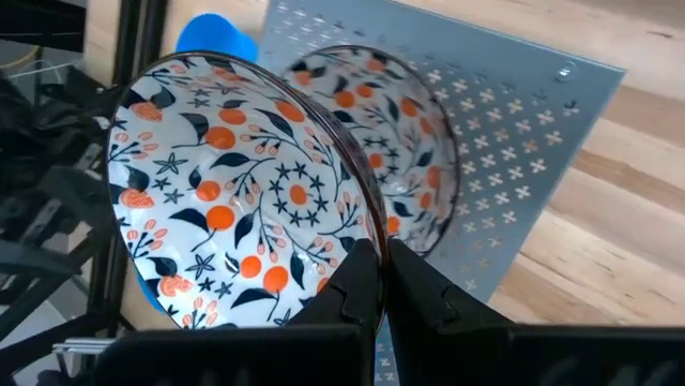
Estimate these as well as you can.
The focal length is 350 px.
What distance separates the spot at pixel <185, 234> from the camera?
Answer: 0.158 m from the camera.
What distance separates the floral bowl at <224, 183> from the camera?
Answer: 0.156 m from the camera.
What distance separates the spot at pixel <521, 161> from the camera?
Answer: 0.187 m from the camera.
